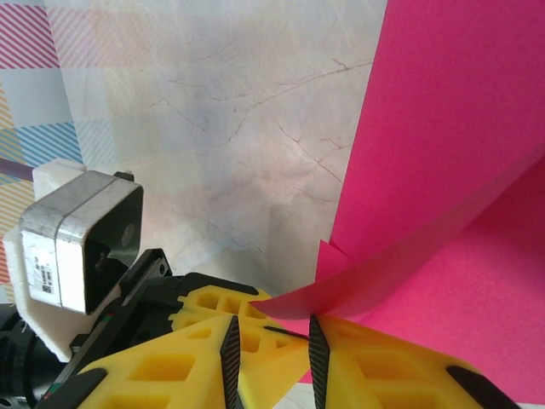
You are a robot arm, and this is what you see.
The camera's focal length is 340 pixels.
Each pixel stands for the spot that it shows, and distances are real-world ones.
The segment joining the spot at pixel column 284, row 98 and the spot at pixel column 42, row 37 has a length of 21.6 inches.
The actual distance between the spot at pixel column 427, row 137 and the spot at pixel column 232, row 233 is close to 5.7 inches.
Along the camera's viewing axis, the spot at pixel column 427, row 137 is 4.1 inches out.
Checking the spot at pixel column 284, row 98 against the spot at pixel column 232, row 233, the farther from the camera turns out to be the spot at pixel column 232, row 233.
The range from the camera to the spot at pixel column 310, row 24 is 5.1 inches.
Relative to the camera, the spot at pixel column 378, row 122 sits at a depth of 4.6 inches.
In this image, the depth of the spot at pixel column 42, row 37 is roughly 20.1 inches.
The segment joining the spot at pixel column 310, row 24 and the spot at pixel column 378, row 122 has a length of 1.9 inches.
